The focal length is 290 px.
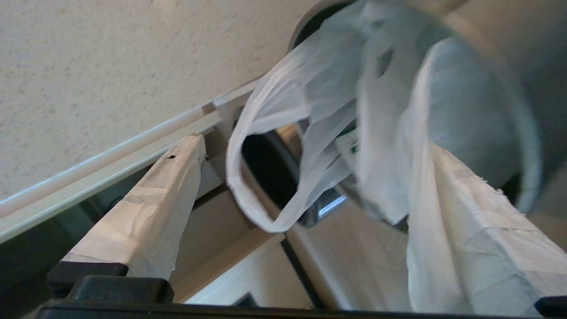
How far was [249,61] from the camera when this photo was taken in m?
0.409

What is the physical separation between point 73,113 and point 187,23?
6.84 inches

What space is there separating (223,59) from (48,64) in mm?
194

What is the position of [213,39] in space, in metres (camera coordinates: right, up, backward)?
(-0.094, 0.166, -0.384)

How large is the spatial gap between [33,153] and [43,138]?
1.9 cm

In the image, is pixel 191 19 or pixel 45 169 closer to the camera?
pixel 45 169

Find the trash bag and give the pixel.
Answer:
[336, 102]

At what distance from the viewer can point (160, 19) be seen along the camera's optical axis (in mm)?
352

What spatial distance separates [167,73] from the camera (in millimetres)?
361

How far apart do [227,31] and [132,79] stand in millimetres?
141

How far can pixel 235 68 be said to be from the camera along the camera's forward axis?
0.401 m

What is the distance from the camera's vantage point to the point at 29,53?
29.8 cm

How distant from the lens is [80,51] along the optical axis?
0.318 metres

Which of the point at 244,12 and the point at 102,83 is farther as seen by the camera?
the point at 244,12

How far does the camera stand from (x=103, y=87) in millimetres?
330

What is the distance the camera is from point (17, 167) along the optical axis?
301mm

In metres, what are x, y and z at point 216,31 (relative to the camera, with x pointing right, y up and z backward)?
(-0.090, 0.177, -0.385)
